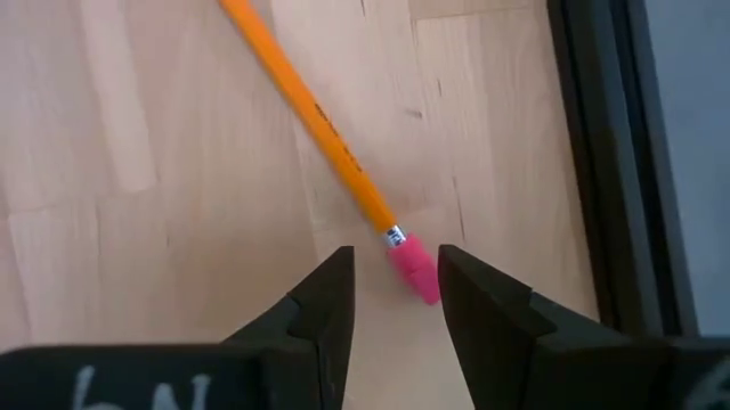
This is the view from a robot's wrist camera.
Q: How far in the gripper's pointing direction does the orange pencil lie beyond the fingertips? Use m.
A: About 0.018m
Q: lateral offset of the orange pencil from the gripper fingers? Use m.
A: Right: 0.006m
